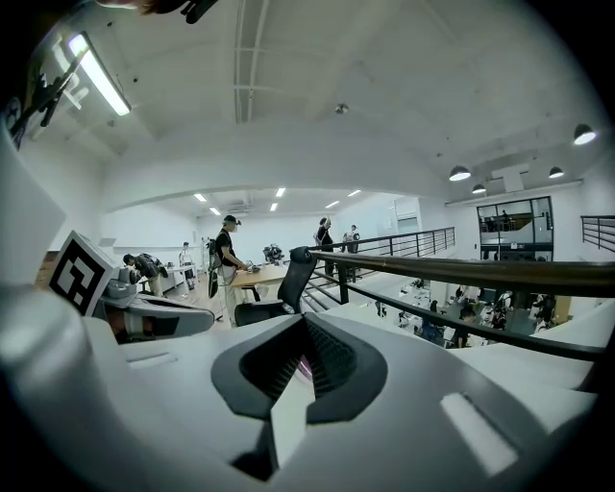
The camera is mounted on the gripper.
How far away from the viewer does the surface at (366, 172) sit, in feet? Digits only.

9.6

From where the camera sits, does the surface at (345, 162) lie nearer than the surface at (188, 194)? Yes or no?

No

Camera-to-surface at (332, 313) range, in feet? Digits only.

2.2

Depth reading at the surface at (280, 131), in feet? Digits only.

7.2

What distance is the surface at (385, 141) from the camera at, in feet? Digits only.

9.4

Can you tell if the surface at (387, 158) is more than 20 feet away from the camera? Yes or no?

No

Let me check the distance from the surface at (280, 131) to the surface at (366, 172). (Unit: feet) Digits only.

6.6

